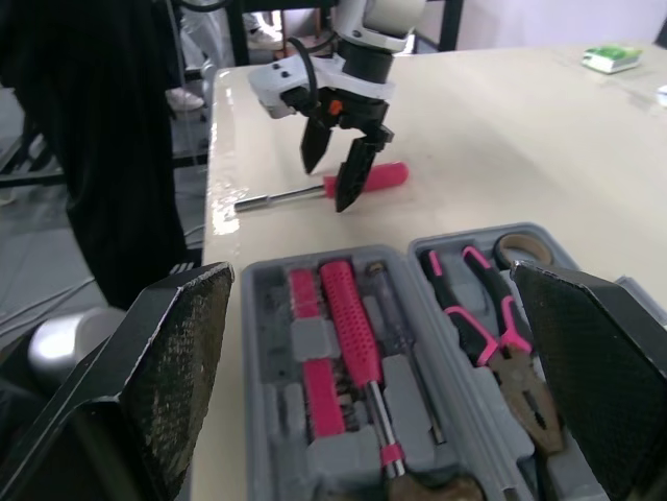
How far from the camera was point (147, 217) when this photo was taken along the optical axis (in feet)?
2.938

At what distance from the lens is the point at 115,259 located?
901 millimetres

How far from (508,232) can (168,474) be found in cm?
31.4

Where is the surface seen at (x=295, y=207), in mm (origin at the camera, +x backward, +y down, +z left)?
(-396, -44, 37)

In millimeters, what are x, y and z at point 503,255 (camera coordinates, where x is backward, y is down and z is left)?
(-314, 2, -132)

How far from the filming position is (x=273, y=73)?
1.068 ft

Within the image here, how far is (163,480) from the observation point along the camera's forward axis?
0.064m

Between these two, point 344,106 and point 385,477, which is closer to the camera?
point 385,477

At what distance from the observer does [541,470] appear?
0.675 ft

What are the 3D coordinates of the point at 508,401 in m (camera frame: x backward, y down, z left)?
(-0.229, 0.084, -0.100)

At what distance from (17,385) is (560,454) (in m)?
0.369

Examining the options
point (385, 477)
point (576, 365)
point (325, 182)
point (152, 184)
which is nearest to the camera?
point (576, 365)

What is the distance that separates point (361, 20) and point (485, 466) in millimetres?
303

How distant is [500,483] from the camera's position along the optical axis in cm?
19.8

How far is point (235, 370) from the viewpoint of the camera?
0.876 feet

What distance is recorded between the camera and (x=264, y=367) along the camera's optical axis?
0.259 metres

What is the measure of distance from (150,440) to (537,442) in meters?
0.217

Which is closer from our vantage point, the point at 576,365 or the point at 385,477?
the point at 576,365

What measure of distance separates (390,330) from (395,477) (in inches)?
3.68

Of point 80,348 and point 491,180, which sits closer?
point 80,348

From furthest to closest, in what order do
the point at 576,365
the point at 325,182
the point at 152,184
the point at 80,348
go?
the point at 152,184 > the point at 325,182 > the point at 80,348 > the point at 576,365

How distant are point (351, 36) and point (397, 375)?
0.810 feet

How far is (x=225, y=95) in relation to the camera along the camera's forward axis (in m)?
0.620
